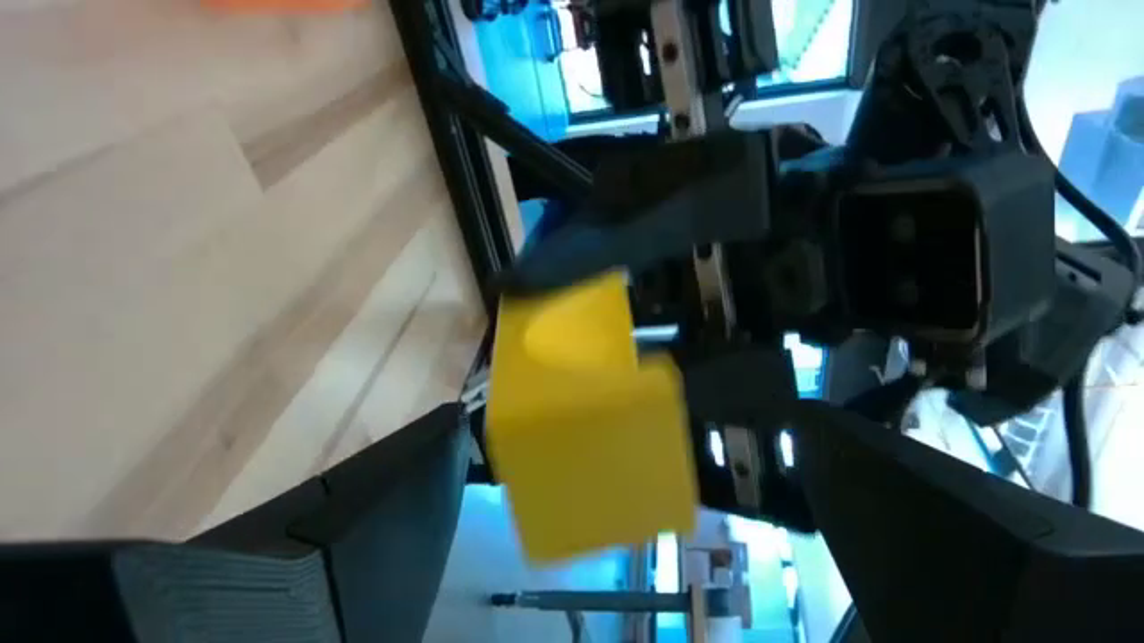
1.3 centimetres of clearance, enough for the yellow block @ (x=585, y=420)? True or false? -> false
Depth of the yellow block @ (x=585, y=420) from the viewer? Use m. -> about 0.085 metres
